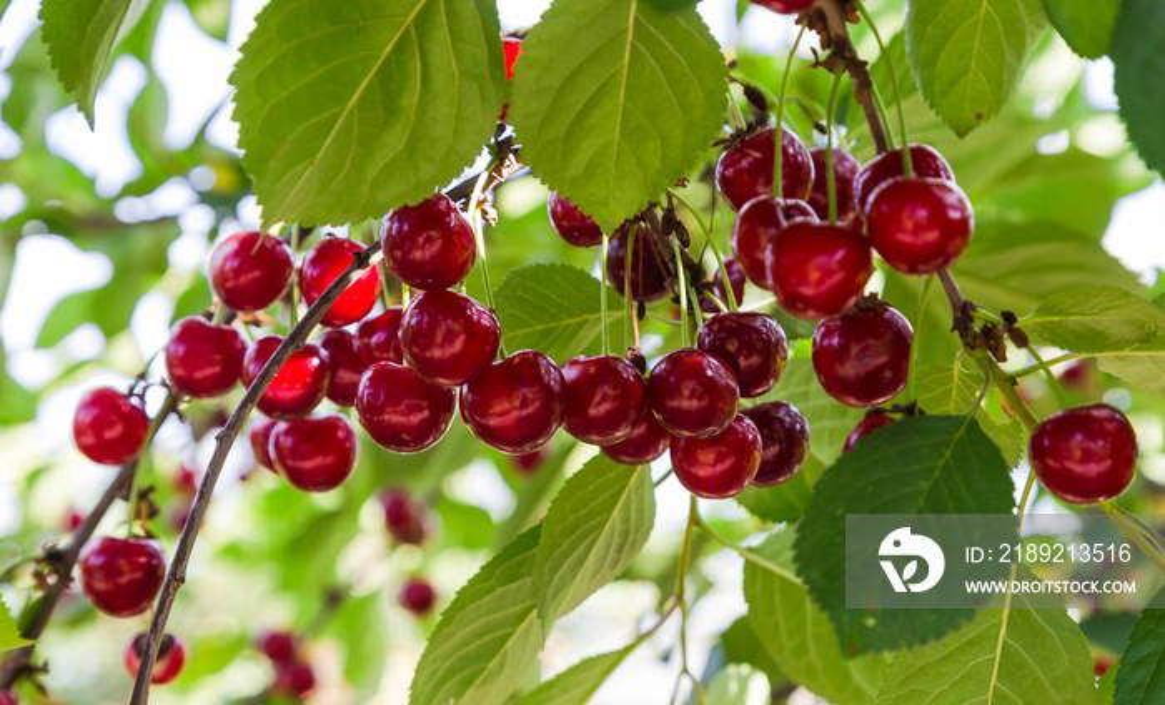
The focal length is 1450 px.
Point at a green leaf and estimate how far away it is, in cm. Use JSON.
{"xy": [897, 489], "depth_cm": 25.8}
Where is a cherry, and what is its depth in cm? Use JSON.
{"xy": [1085, 453], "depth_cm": 26.8}
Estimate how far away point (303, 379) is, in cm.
33.7
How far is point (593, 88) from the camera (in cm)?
27.5
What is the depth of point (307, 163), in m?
0.267
